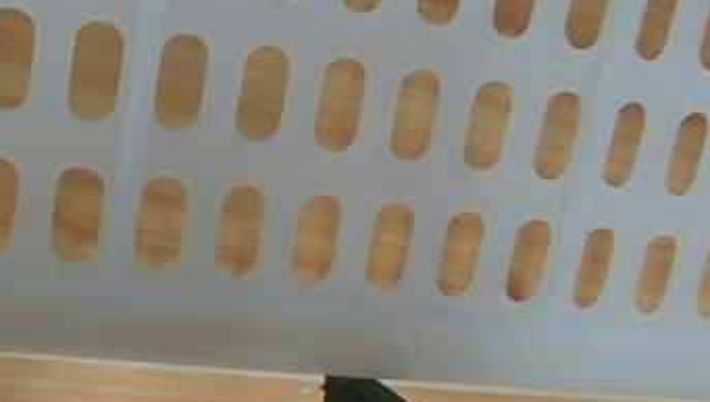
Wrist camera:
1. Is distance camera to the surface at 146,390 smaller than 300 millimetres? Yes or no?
Yes
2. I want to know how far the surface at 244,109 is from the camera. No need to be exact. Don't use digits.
One hundred ninety-nine millimetres
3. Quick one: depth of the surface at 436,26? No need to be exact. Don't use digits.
Two hundred twelve millimetres
